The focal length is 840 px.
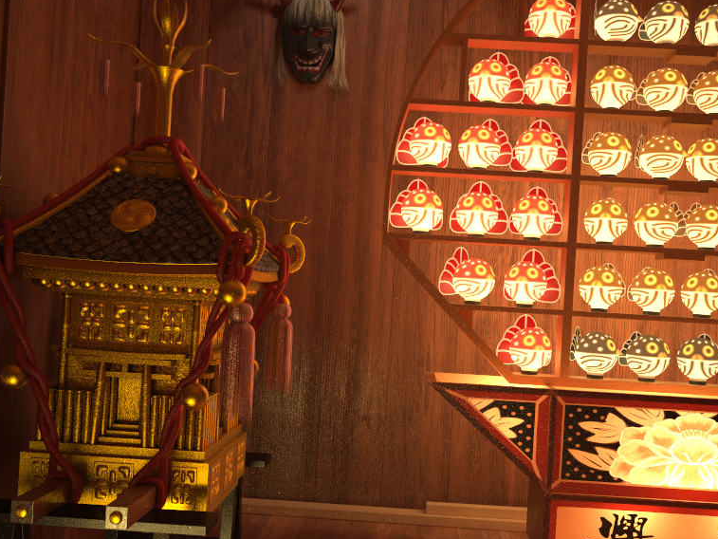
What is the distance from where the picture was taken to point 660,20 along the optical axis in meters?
2.69

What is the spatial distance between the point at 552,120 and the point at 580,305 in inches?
29.4

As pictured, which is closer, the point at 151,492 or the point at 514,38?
the point at 151,492

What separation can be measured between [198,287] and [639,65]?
2.34 m

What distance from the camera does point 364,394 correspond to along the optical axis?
335 centimetres

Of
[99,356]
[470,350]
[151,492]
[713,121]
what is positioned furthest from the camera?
[470,350]

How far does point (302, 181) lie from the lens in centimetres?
339

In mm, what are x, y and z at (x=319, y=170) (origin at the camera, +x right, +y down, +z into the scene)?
(-159, -397, 3389)

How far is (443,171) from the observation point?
2.73m

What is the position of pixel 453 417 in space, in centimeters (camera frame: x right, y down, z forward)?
(38, 59, 332)

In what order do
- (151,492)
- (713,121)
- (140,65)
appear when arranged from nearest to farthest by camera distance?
(151,492) → (140,65) → (713,121)

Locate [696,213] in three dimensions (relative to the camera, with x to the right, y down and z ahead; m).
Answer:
(1.10, -0.18, 2.69)

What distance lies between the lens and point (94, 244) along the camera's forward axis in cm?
167

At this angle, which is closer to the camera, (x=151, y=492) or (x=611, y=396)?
(x=151, y=492)

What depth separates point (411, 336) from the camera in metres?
3.35

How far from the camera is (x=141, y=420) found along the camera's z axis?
1.71m

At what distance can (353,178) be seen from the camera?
3379 mm

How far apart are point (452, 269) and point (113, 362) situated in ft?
4.51

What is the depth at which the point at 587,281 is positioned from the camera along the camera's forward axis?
8.87 feet

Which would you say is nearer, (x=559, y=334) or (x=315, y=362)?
(x=559, y=334)

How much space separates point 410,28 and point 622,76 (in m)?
1.00

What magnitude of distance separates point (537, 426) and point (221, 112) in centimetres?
135

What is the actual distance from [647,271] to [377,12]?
4.98 feet
